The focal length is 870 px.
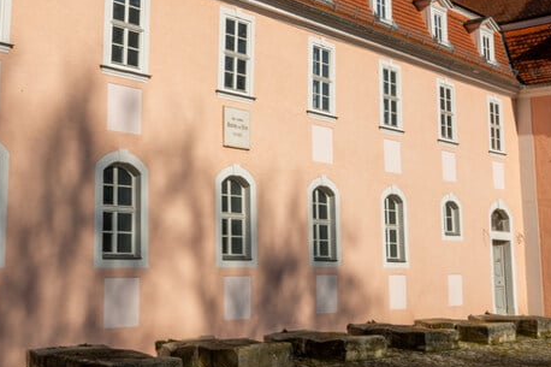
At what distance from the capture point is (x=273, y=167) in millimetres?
15863

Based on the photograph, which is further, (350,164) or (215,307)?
(350,164)

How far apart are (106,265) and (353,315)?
643 cm

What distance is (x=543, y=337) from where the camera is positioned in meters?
19.5

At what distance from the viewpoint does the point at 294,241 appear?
16.2 m

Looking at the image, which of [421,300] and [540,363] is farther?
[421,300]

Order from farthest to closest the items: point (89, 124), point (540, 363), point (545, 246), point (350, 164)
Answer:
1. point (545, 246)
2. point (350, 164)
3. point (540, 363)
4. point (89, 124)

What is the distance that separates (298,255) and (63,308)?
544cm

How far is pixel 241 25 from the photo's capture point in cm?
1561

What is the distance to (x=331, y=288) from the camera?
1695 cm

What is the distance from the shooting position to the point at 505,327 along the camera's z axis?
59.7 ft

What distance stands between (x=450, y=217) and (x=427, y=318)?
8.63ft

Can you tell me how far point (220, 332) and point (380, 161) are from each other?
231 inches

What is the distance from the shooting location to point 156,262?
1339cm

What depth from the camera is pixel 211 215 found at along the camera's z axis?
1447 centimetres

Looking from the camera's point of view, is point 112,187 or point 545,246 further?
point 545,246

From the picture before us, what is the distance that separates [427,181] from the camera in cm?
1990

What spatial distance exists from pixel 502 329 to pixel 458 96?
19.9ft

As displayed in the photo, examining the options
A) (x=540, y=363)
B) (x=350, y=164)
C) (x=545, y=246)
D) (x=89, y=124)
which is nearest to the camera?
(x=89, y=124)

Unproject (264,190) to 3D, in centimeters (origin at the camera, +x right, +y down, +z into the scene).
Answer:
(-21, 12, 1561)

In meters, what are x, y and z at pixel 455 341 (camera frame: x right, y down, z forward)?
(3.35, 2.93, 16.78)

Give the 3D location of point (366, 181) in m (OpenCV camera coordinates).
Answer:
(1.85, -0.06, 18.07)

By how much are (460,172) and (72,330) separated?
1171 cm
